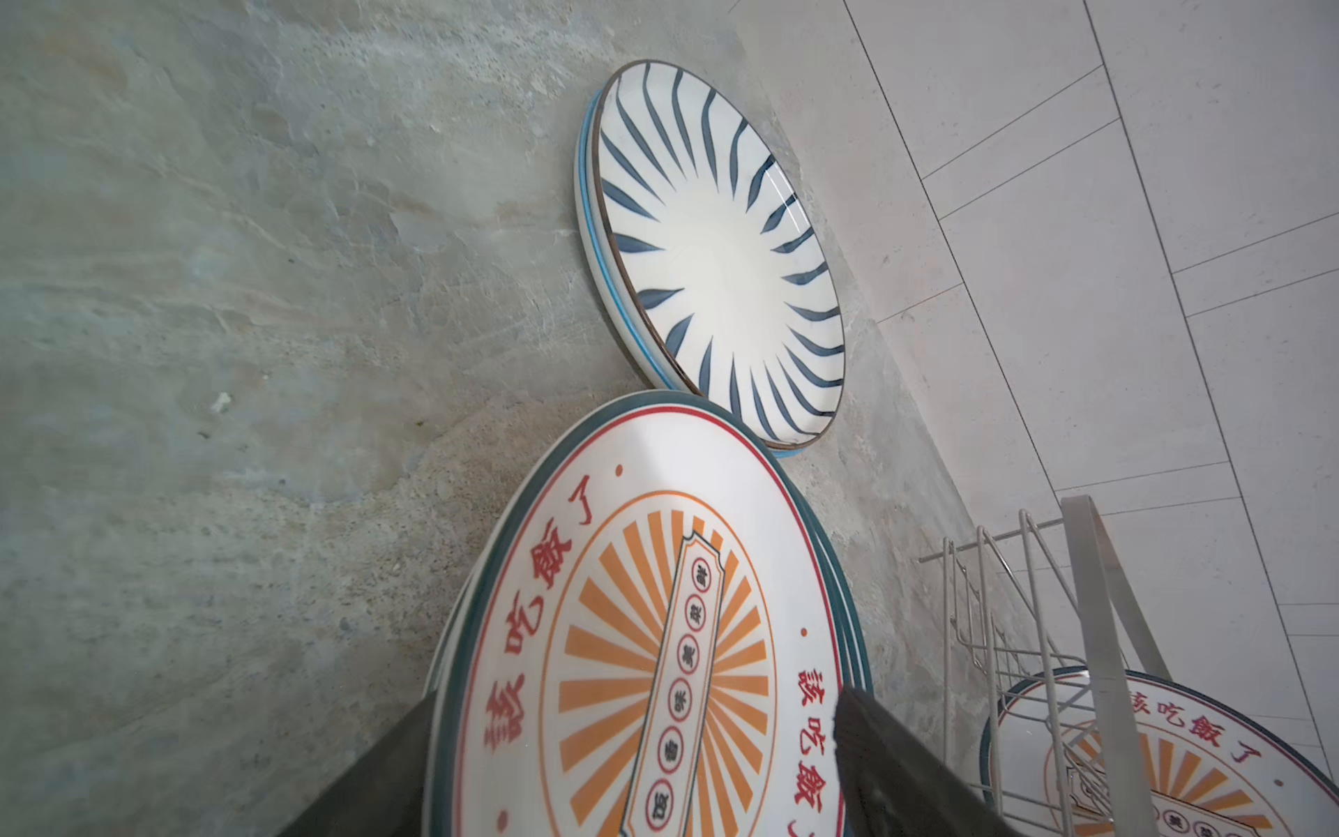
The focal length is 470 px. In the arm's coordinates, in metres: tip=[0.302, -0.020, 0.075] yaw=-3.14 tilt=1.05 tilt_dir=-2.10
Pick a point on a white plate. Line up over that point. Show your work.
White plate: pixel (718, 266)
Going straight down, the gripper lands at: (571, 706)
Error right in the picture ≈ 0.094 m
Error up in the picture ≈ 0.192 m
Picture right, in the arm's axes = (cos(yaw), sin(yaw)) = (cos(-3.14), sin(-3.14)) = (-1.000, -0.002)
Picture up, in the arm's axes = (-sin(yaw), cos(yaw)) = (0.002, -1.000)
Move = error right × picture right + error up × picture up = 0.094 × (-1.000, -0.002) + 0.192 × (0.002, -1.000) = (-0.094, -0.192) m
Goal = tip + move = (0.302, -0.020) + (-0.094, -0.192) = (0.208, -0.212) m
Distance to move = √((-0.094)² + (-0.192)²) = 0.214 m
Lined up before moving (within 0.02 m)? 0.214 ≥ 0.02, so no
